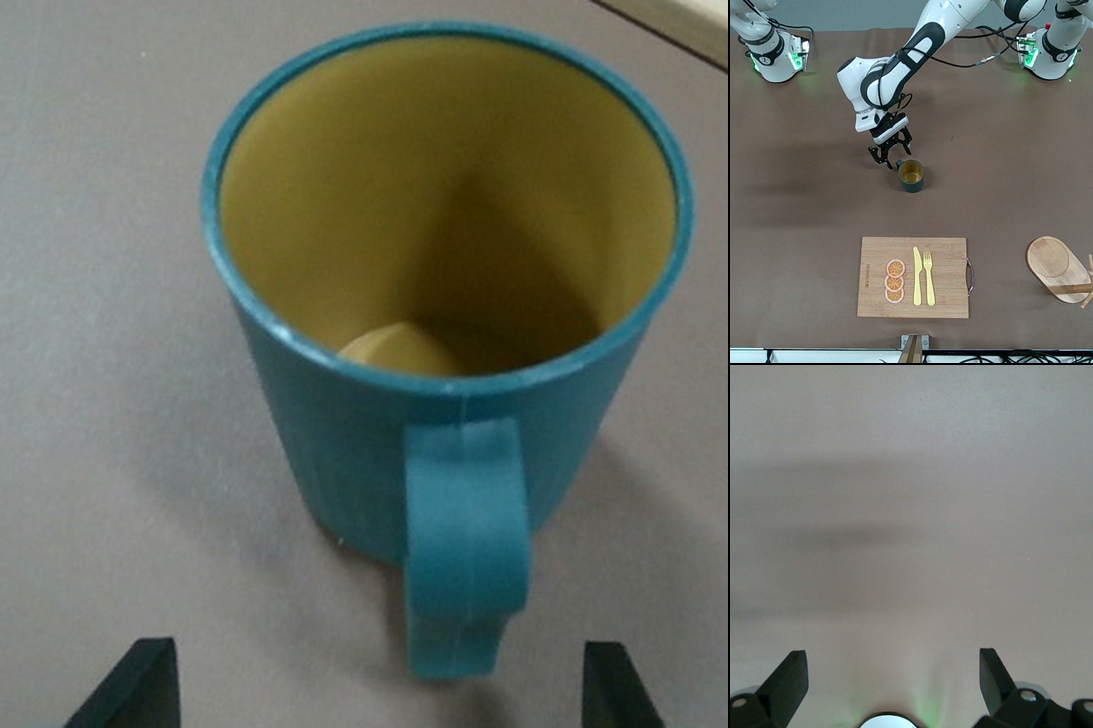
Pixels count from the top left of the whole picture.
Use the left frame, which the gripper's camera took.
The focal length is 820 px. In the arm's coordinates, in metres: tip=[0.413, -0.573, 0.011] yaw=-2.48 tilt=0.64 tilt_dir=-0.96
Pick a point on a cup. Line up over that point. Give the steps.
Cup: pixel (445, 298)
Spot straight below the gripper: (382, 718)
Error right in the picture ≈ 0.016 m
Error up in the picture ≈ 0.109 m
Picture right, in the arm's axes = (cos(yaw), sin(yaw)) = (cos(-2.48), sin(-2.48)) = (-0.789, -0.614)
Picture up, in the arm's axes = (-sin(yaw), cos(yaw)) = (0.614, -0.789)
Move = error right · picture right + error up · picture up = 0.016 · (-0.789, -0.614) + 0.109 · (0.614, -0.789) = (0.054, -0.096) m
New position = tip + move = (0.413, -0.573) + (0.054, -0.096) = (0.467, -0.669) m
Distance to move = √(0.054² + (-0.096)²) = 0.110 m
Lined up to begin with (within 0.02 m)? 0.110 ≥ 0.02, so no
